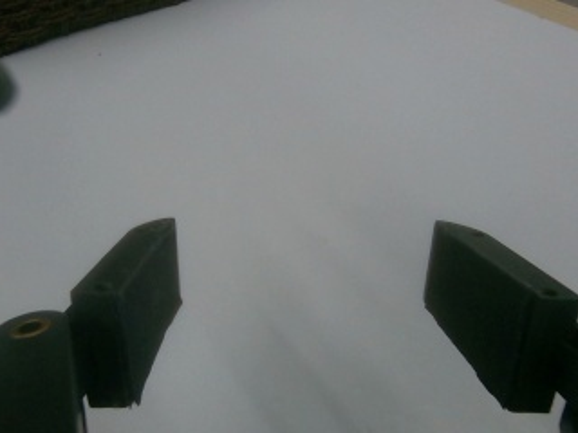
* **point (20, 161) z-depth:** 0.23 m.
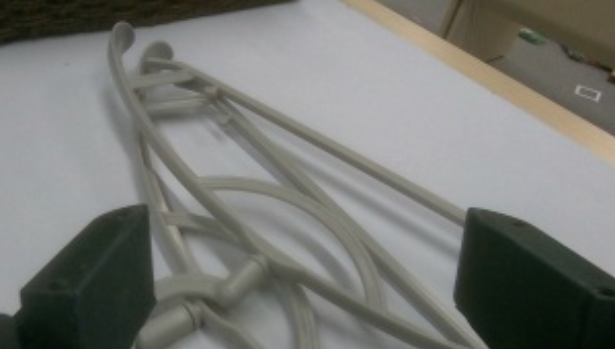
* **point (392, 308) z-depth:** 0.23 m.
